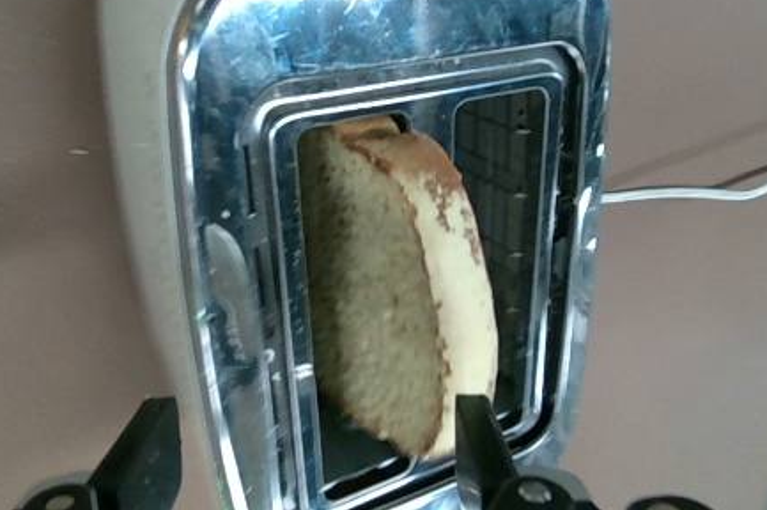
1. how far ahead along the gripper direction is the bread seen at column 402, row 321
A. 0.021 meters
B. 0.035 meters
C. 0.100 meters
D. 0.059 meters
B
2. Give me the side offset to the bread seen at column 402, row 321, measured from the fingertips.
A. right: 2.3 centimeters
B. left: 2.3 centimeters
A
